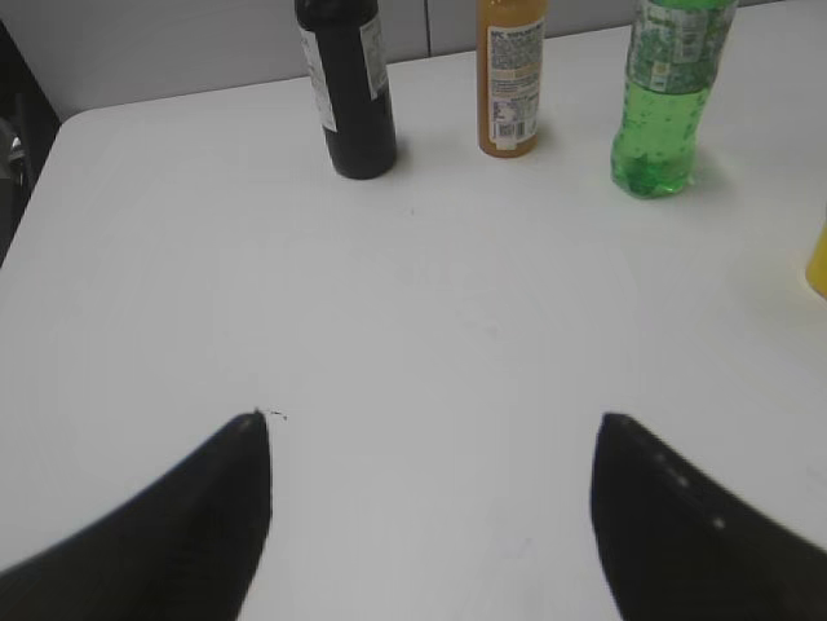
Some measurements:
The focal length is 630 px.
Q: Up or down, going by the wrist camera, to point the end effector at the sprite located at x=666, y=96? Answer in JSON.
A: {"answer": "up"}
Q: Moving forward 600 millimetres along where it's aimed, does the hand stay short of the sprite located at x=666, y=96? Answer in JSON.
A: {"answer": false}
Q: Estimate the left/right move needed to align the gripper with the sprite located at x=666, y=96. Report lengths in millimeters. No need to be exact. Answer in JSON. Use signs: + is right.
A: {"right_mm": 154}
